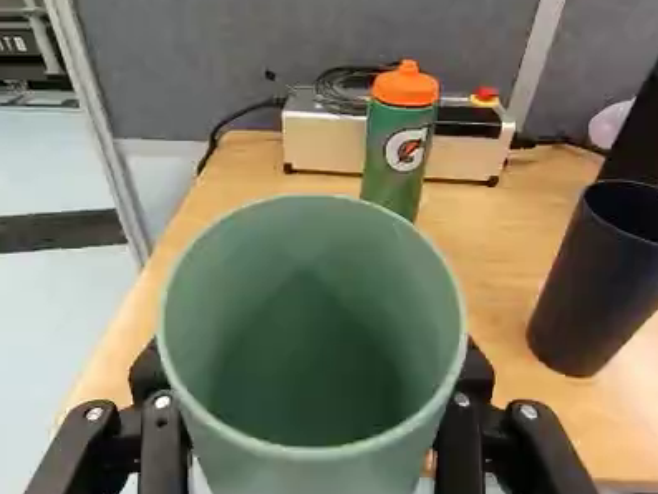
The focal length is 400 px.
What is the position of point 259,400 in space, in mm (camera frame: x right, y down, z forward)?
(-30, 65, 170)

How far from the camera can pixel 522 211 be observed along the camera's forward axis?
0.594 m

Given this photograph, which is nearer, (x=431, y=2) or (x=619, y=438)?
(x=619, y=438)

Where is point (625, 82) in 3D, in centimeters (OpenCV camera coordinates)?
(55.8, -31.2, 74.2)

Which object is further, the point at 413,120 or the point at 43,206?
the point at 43,206

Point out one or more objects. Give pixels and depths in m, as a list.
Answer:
- box (325, 133): 0.613 m

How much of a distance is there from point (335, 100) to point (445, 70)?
0.266 m

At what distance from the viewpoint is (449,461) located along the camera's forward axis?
4.26 inches

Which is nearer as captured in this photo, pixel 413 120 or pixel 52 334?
pixel 413 120

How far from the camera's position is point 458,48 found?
0.716 metres

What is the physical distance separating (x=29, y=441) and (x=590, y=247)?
3.949 ft

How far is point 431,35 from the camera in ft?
2.313

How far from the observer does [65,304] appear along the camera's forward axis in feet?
4.130

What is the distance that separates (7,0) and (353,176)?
3025 mm

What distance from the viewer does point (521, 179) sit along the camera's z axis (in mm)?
661

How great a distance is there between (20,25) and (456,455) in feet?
10.257

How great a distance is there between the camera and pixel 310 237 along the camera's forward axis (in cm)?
13.0

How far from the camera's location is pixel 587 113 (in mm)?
784
